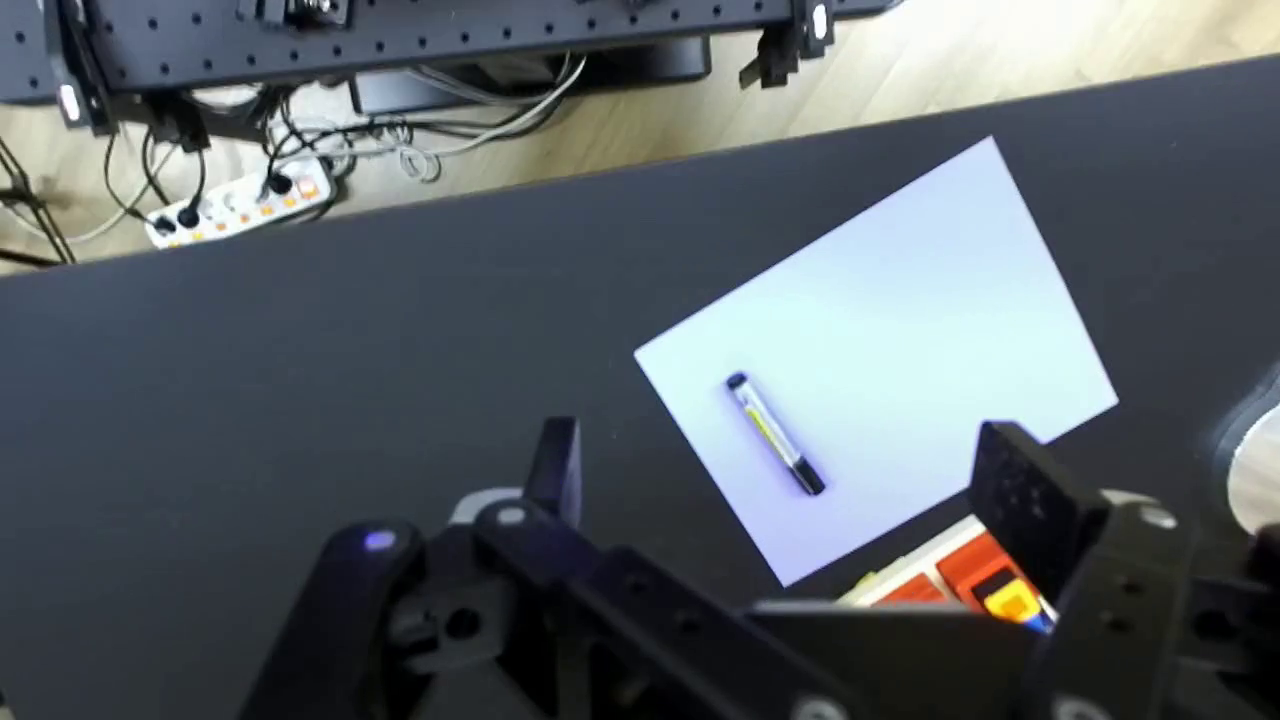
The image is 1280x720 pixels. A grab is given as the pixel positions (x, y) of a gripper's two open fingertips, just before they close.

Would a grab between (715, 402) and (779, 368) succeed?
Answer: No

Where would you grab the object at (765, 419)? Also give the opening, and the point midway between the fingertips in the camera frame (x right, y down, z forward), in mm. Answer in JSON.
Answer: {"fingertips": [[757, 445], [791, 421]], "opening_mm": 35, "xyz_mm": [109, 59, 615]}

